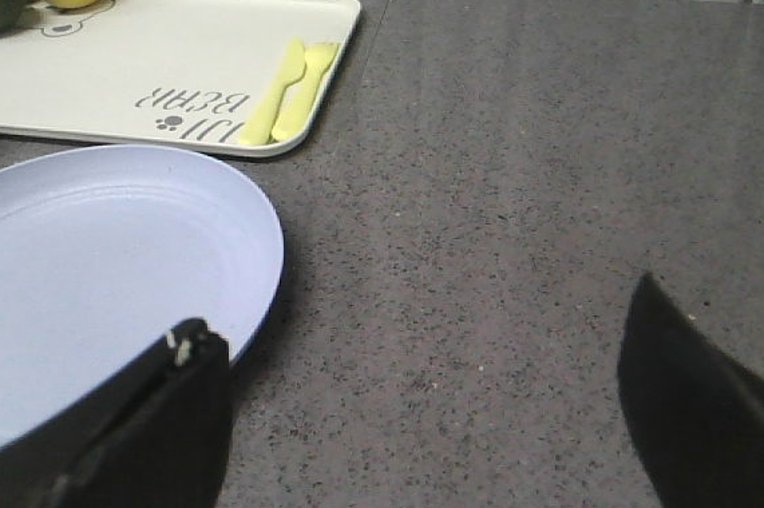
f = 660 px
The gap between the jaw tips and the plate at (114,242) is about 33.4 centimetres.
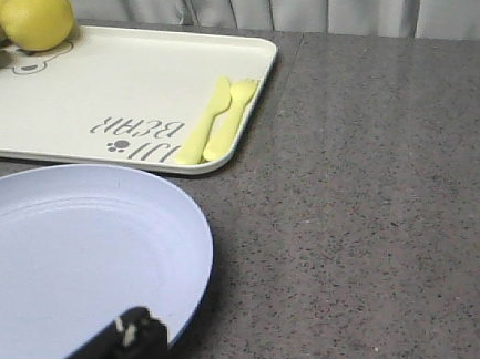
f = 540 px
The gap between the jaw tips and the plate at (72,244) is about 33.5 centimetres.
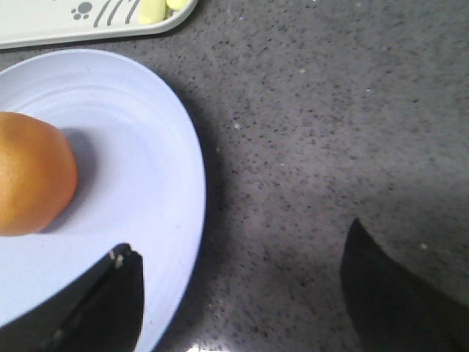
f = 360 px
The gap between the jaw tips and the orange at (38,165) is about 14.2 centimetres.
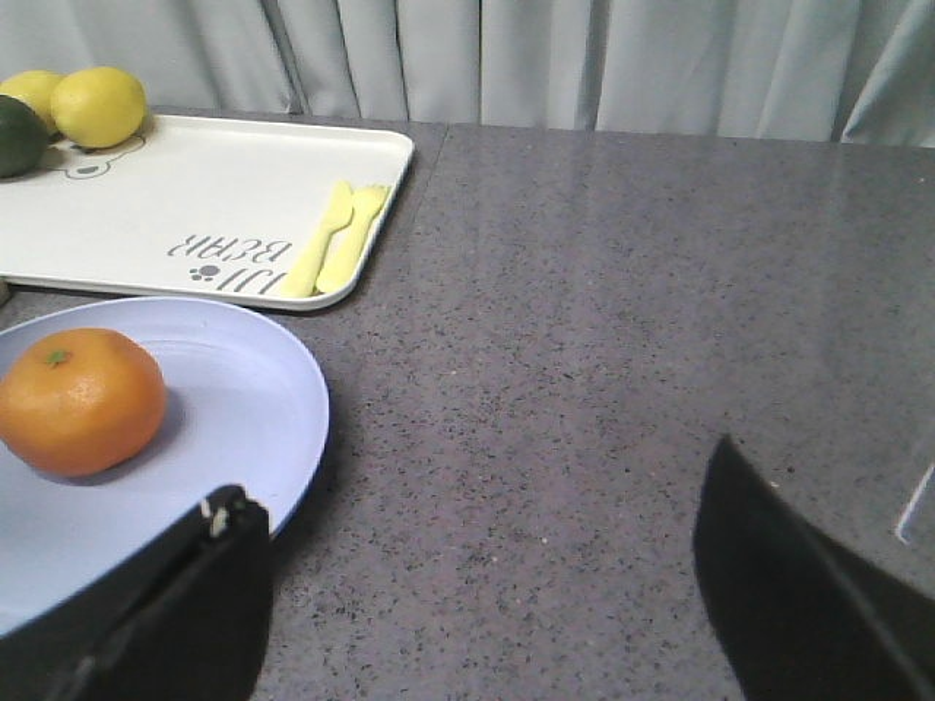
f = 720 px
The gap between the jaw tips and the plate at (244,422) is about 29.5 centimetres.
